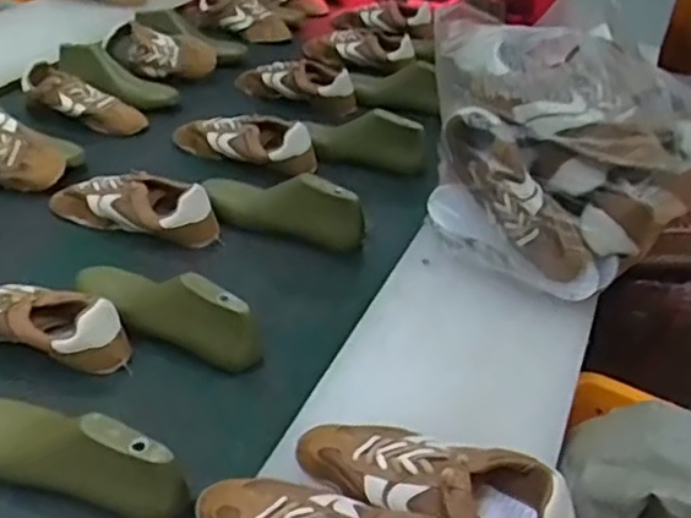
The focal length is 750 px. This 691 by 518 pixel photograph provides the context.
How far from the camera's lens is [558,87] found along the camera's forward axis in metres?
0.810

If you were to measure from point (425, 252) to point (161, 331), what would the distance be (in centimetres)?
34.6

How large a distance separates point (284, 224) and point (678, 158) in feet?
1.673

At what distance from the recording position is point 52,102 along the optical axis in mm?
1285

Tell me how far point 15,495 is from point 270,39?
4.092 ft

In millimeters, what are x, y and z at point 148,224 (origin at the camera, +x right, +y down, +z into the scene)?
(-264, -45, 1011)

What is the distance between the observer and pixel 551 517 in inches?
21.85

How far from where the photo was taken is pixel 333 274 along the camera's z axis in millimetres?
985

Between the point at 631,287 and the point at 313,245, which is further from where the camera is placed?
the point at 631,287

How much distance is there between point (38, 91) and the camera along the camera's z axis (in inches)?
51.03

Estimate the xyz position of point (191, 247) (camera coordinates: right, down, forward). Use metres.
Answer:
(-0.211, -0.015, 1.034)

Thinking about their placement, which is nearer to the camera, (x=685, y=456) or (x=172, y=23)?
(x=685, y=456)

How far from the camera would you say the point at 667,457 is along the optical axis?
636 mm

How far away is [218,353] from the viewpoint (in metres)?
0.830

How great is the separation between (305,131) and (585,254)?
0.520 m

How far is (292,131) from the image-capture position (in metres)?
1.196

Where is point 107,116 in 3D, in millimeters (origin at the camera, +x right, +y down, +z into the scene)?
(-405, -241, 1292)

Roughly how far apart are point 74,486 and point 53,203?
1.754 ft

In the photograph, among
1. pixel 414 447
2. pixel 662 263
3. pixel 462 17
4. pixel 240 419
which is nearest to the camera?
pixel 414 447

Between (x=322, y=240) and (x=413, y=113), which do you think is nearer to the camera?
(x=322, y=240)

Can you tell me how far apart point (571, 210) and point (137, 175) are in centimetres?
58.0

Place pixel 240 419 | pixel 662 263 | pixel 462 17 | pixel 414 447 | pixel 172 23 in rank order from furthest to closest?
pixel 172 23 → pixel 662 263 → pixel 462 17 → pixel 240 419 → pixel 414 447

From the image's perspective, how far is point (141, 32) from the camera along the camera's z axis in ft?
4.925
